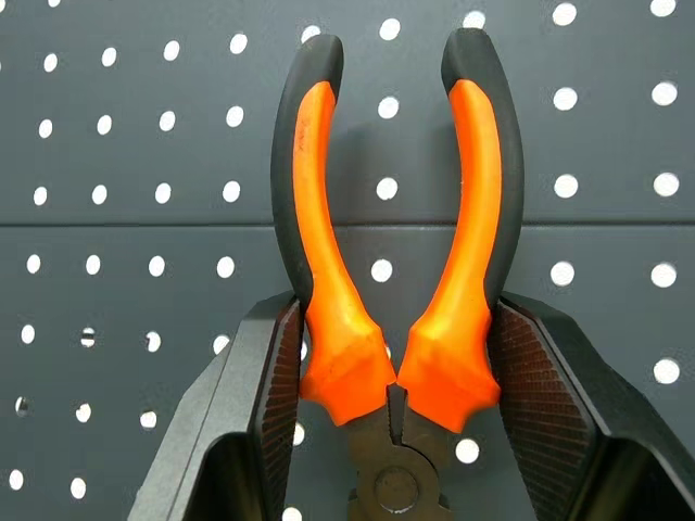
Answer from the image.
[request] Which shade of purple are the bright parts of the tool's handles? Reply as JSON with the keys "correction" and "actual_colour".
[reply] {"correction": "The bright parts of the handles are not purple", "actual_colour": "orange"}
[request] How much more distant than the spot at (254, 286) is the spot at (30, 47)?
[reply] About 0.04 meters
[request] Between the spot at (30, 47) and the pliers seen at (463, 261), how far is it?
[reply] About 0.19 meters
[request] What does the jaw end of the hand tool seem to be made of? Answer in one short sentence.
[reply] It seems to be made of dark metal.
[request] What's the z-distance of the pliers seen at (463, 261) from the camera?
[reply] About 0.08 meters
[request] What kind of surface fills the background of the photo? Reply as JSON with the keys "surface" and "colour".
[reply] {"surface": "perforated panel with round holes", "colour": "dark grey"}
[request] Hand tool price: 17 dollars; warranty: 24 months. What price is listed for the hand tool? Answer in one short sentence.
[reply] The listed price is 17 dollars.
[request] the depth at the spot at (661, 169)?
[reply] About 0.12 meters
